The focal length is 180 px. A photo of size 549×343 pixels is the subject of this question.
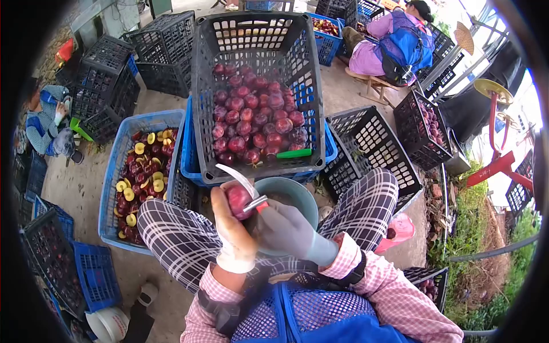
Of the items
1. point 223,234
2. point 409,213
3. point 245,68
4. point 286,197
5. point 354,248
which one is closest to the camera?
point 223,234

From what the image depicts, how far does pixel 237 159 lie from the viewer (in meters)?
0.55

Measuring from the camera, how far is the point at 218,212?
9.26 inches

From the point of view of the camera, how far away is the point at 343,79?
47.69 inches

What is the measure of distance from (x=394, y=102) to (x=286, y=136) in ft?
4.52

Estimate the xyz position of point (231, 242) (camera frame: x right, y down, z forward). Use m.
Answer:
(-0.072, 0.104, 0.240)

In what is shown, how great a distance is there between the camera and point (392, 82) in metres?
0.93

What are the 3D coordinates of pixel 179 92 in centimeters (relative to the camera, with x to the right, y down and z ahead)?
(-63.0, -50.6, 88.7)

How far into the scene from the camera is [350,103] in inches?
43.44

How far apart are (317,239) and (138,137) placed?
82.4 centimetres

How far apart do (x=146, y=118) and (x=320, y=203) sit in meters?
0.90

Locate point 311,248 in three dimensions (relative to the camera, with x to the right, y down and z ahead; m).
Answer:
(0.048, 0.113, 0.243)

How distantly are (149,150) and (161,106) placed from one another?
47.7 centimetres

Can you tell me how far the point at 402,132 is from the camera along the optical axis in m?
1.06

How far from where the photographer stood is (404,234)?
2.389 feet

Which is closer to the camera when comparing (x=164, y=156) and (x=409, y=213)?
(x=164, y=156)

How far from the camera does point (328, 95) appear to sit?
1124mm

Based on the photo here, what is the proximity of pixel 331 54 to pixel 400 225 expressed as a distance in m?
1.33

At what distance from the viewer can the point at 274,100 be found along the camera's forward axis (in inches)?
20.81

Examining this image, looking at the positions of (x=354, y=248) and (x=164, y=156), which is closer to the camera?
(x=354, y=248)

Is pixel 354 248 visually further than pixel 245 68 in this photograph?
No

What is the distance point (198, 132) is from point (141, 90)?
1098 mm

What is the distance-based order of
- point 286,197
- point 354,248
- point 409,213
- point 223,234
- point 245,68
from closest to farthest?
point 223,234
point 354,248
point 245,68
point 286,197
point 409,213
